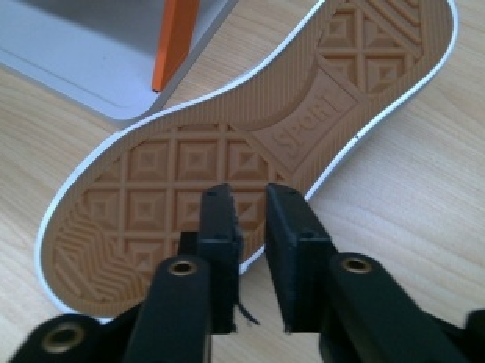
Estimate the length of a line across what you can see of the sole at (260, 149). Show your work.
True size ~ 24.5 cm
Edge pixels: (46, 287), (457, 24)
Apparent size = sqrt((457 - 46)**2 + (287 - 24)**2) = 488 px
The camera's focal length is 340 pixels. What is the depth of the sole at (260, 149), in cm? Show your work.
Depth = focal length * true size / apparent size = 340 * 24.5 / 488 = 17.1 cm
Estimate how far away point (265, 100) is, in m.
0.166
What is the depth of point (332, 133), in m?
0.163
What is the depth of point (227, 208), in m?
0.093
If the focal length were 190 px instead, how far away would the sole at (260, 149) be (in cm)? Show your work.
Depth = focal length * true size / apparent size = 190 * 24.5 / 488 = 9.5 cm
